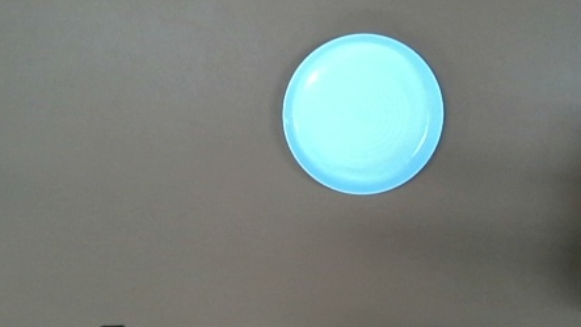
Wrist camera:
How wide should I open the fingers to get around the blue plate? about 0.187 m
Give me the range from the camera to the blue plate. about 0.599 m
